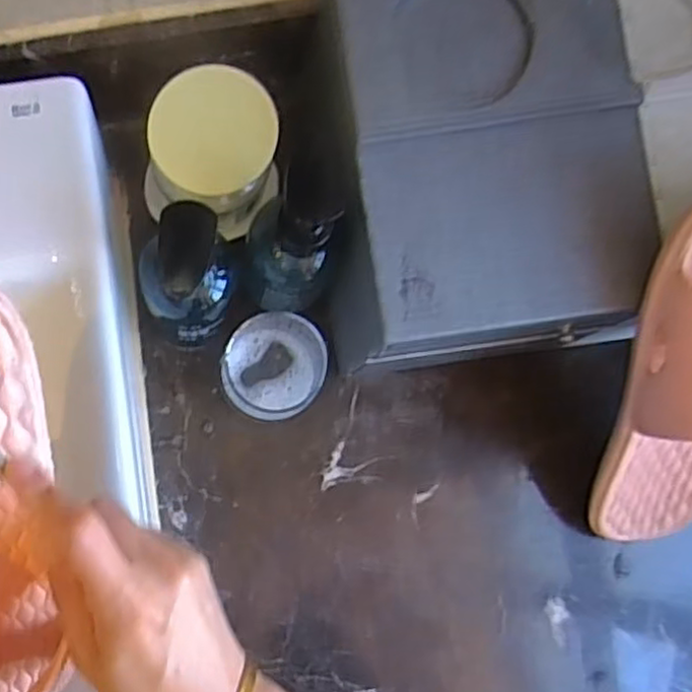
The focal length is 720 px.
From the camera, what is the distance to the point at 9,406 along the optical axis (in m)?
0.27

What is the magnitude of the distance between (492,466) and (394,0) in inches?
12.90

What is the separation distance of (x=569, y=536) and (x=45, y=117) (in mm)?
478

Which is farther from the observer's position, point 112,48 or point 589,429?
point 589,429

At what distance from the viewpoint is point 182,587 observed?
0.25 meters

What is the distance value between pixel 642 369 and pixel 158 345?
0.32 meters

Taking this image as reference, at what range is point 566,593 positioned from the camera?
577 millimetres

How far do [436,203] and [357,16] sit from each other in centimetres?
12.0

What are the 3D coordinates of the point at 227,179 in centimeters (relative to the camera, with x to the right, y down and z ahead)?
(-8.5, -10.6, 49.3)

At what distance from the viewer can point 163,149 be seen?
48.3 cm

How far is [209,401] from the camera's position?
1.802 ft

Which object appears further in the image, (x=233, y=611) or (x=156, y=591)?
(x=233, y=611)

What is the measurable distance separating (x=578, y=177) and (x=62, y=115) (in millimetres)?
310

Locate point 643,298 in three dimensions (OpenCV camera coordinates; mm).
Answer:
(162, -19, 483)

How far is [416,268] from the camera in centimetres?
45.9

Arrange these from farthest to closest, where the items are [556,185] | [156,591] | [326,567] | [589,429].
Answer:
[589,429]
[326,567]
[556,185]
[156,591]

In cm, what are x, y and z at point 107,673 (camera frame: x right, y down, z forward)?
(-8.9, 12.3, 23.9)

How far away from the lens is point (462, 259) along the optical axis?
46.7 centimetres

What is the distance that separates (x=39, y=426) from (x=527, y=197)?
0.32 meters

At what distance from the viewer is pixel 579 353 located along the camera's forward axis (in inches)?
24.28

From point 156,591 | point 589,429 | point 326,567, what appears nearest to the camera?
point 156,591

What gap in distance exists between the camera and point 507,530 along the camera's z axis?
0.58 metres
